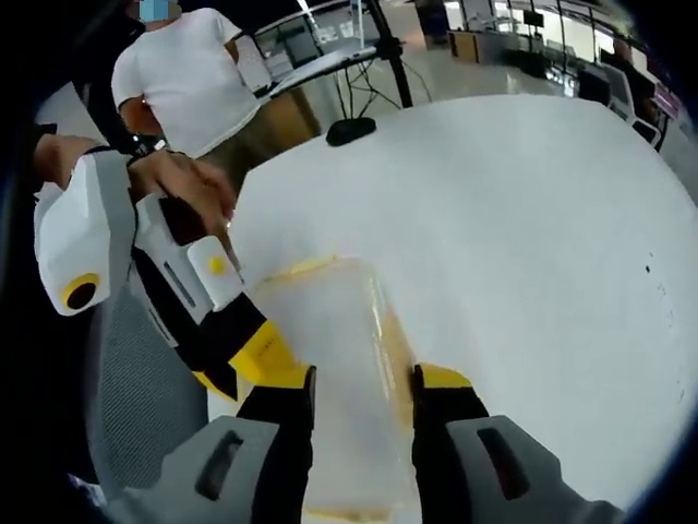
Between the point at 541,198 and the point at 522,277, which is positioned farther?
the point at 541,198

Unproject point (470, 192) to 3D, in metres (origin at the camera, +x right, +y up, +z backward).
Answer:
(0.137, 0.090, -0.249)

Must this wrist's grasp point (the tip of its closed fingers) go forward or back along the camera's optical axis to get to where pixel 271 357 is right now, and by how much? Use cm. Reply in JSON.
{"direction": "back", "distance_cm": 2.5}

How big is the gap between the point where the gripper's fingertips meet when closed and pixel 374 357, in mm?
72

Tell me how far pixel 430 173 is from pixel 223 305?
29.1 cm

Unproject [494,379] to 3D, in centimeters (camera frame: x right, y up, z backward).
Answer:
(11.1, -9.2, -14.8)

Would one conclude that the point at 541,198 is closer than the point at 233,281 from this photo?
No

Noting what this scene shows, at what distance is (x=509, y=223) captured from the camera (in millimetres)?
212

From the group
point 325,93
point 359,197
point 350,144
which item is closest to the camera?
point 359,197

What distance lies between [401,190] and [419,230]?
7.2cm

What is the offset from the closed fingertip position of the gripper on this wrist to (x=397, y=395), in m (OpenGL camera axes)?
(0.022, -0.055, -0.045)

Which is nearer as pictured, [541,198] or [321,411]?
[321,411]

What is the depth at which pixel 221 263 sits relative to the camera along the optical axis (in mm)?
90

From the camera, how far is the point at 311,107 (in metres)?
1.647

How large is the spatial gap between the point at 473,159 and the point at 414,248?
17.6 cm

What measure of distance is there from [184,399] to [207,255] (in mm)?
291

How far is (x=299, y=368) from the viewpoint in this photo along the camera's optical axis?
103 mm

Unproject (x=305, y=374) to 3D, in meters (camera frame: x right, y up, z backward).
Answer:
(-0.024, -0.050, -0.096)

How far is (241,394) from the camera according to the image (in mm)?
205

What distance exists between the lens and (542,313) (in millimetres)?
157

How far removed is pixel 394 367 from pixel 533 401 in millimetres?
131

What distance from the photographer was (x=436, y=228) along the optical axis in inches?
9.38

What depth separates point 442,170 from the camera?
282 millimetres

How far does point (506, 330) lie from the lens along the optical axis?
0.538 feet

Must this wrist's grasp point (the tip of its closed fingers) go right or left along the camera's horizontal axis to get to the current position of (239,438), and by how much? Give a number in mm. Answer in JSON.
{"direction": "left", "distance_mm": 45}

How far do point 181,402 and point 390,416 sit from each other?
287 millimetres

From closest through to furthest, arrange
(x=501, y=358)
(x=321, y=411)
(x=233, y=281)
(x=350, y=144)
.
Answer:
1. (x=233, y=281)
2. (x=501, y=358)
3. (x=321, y=411)
4. (x=350, y=144)
